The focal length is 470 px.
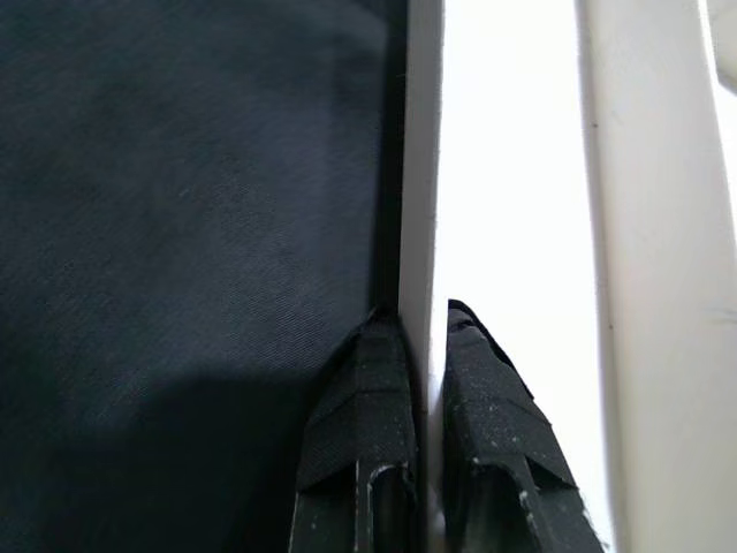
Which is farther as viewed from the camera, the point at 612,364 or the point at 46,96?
the point at 612,364

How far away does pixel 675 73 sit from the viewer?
0.148 m

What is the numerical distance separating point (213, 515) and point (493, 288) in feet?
0.306

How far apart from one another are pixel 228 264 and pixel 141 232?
0.018 m

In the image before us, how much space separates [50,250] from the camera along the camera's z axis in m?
0.087

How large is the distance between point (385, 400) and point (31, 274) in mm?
70

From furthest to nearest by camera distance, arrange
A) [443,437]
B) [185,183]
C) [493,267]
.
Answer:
[493,267] → [185,183] → [443,437]

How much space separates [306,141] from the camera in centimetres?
11.5

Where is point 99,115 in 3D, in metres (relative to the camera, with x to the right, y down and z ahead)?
(-0.057, -0.034, 0.098)

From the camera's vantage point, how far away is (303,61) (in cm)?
12.1

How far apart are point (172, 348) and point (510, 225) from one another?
0.105 metres

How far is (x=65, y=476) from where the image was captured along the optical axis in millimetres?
79

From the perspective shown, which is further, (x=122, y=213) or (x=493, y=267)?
(x=493, y=267)

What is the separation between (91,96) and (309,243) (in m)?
0.056

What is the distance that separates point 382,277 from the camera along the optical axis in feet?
0.362

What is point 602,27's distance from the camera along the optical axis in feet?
0.549

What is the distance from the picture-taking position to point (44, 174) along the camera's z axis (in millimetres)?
91

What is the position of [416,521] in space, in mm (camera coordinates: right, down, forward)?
(7, 35, 64)

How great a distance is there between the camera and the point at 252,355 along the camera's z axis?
0.095m

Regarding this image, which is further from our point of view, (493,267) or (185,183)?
(493,267)

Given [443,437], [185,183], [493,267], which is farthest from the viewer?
[493,267]

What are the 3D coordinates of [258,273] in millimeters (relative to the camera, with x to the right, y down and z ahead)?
(-23, 0, 100)

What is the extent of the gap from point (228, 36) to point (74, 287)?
7.1 centimetres
